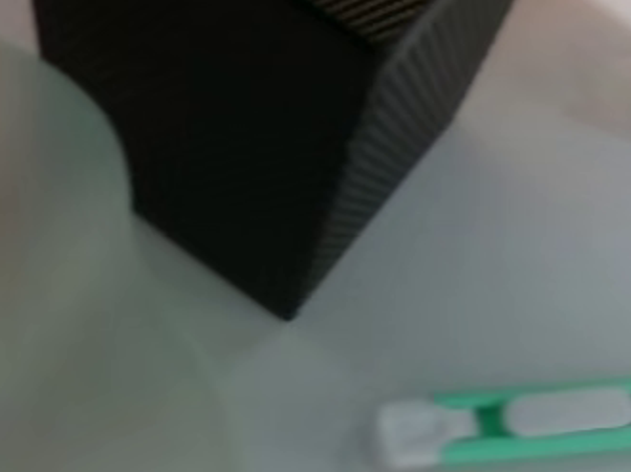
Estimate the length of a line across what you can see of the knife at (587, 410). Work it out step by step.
Actual size ≈ 1.5 cm
Opposite edges: (585, 383), (591, 454)
Size in pixels = sqrt((591 - 585)^2 + (454 - 383)^2) = 71 px
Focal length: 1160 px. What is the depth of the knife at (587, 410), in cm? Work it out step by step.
Distance = focal length * actual size / size in pixels = 1160 * 1.5 / 71 = 24.5 cm
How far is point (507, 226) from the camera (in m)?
0.281
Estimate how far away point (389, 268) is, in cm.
27.6
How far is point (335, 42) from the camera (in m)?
0.178
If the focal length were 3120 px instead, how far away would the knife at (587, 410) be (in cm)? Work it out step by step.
Distance = focal length * actual size / size in pixels = 3120 * 1.5 / 71 = 65.9 cm
